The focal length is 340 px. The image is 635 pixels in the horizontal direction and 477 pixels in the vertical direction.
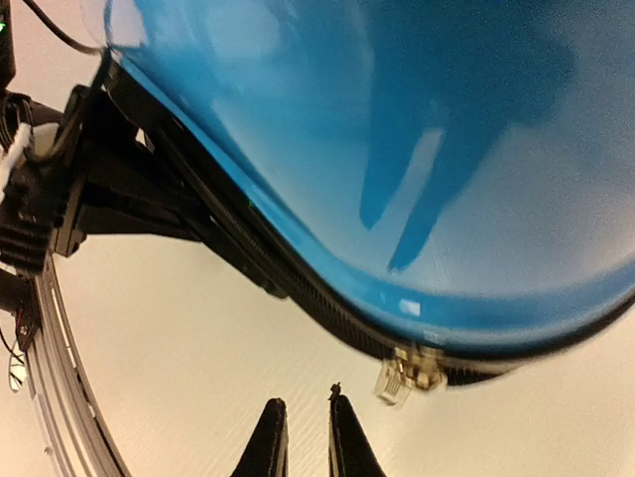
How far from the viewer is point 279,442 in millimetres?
76

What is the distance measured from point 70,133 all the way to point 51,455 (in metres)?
0.370

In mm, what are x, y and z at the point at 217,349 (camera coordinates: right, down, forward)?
(-72, 85, 249)

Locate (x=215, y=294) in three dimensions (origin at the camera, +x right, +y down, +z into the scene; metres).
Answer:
(-0.079, 0.046, 0.274)

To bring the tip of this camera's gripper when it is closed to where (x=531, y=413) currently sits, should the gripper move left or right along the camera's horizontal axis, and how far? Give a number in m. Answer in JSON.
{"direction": "right", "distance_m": 0.123}

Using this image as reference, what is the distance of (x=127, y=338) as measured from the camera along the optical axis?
0.299 m

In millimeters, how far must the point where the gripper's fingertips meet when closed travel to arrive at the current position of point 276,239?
72

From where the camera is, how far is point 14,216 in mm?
84

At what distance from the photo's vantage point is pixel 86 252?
406mm

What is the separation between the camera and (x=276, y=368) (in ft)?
0.731

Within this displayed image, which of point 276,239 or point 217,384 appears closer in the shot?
point 276,239

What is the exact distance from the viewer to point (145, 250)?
0.343 meters

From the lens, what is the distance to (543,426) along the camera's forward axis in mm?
138

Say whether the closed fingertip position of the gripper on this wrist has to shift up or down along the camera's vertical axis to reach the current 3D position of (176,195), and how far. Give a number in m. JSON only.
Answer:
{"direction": "up", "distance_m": 0.076}

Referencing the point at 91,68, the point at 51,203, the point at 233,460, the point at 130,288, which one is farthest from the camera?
the point at 91,68

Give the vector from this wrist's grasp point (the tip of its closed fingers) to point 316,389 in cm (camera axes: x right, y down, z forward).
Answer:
(0.4, 4.4, 11.2)

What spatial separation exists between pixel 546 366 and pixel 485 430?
0.050 metres

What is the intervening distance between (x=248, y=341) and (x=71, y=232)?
5.67 inches

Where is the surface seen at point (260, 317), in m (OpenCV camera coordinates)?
(-0.037, 0.058, 0.246)

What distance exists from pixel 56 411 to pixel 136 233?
30.3 cm

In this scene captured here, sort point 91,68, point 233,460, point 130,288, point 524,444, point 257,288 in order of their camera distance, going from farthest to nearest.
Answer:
point 91,68 → point 130,288 → point 257,288 → point 233,460 → point 524,444

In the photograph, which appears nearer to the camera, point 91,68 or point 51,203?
point 51,203

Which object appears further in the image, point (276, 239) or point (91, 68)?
point (91, 68)

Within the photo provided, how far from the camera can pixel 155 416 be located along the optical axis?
0.803ft

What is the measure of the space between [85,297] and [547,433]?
18.64 inches

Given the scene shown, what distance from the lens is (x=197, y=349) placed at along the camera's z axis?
0.843 feet

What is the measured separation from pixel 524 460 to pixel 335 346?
0.453 ft
